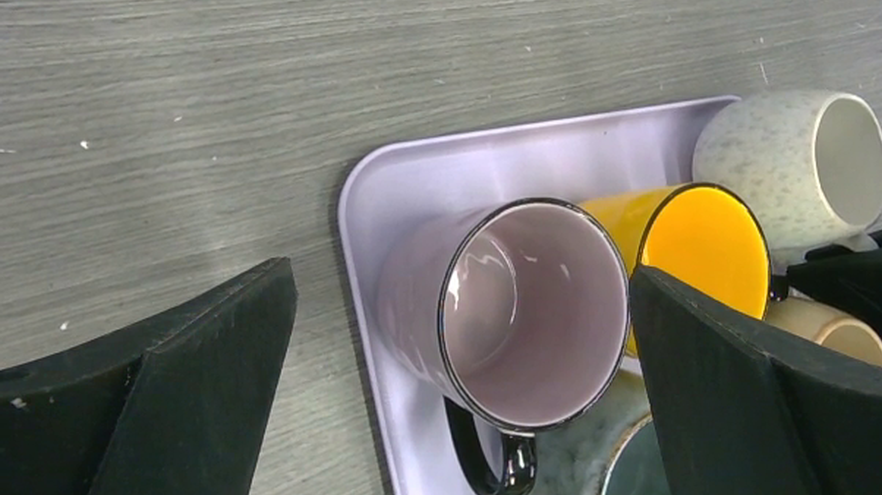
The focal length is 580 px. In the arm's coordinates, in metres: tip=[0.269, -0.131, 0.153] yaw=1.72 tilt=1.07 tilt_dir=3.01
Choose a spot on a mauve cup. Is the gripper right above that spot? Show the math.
Mauve cup: at (528, 324)
Going straight down, the gripper lands at: (333, 275)
Offset right in the image ≈ 0.094 m
Offset up in the image ≈ -0.024 m
Image right, in the arm's axes = (cos(yaw), sin(yaw)) = (cos(1.72), sin(1.72)) = (-0.149, 0.989)
Image up, in the arm's axes = (-sin(yaw), cos(yaw)) = (-0.989, -0.149)
Move = offset right * image right + offset up * image up = 0.094 * (-0.149, 0.989) + (-0.024) * (-0.989, -0.149) = (0.010, 0.097) m
Target = tip + move = (0.269, -0.131) + (0.010, 0.097) = (0.279, -0.034) m
Length of the move = sqrt(0.010^2 + 0.097^2) = 0.098 m
Lined up (within 0.02 m)? 0.098 >= 0.02, so no
